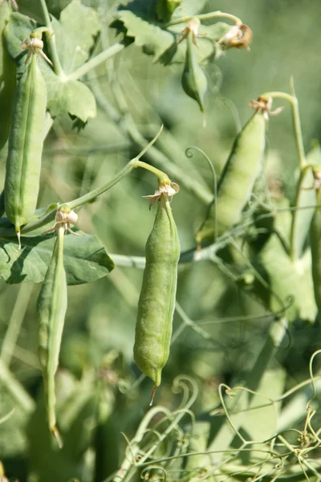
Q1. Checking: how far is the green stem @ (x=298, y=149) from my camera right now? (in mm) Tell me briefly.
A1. Close to 346 millimetres.

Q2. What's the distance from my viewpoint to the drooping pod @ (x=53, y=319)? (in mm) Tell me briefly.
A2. Close to 263 millimetres.

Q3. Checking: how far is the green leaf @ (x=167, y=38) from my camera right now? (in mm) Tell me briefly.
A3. Looks like 320 millimetres.

